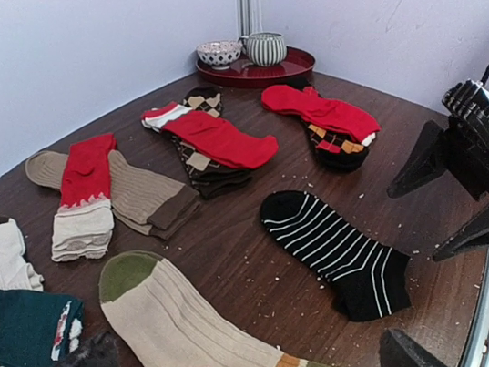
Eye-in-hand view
Taking the top-left corner as the origin, which would have the minimum y pixel coordinate, the cream sock at x=2, y=252 or the dark teal sock at x=10, y=323?
Answer: The cream sock
Of right or left, which half of the picture contains the cream sock at x=2, y=252?
Answer: Left
If objects in the photo were listed from top to bottom, which of the dark teal sock at x=10, y=323 or the cream sock at x=2, y=252 would come later?
Answer: The dark teal sock
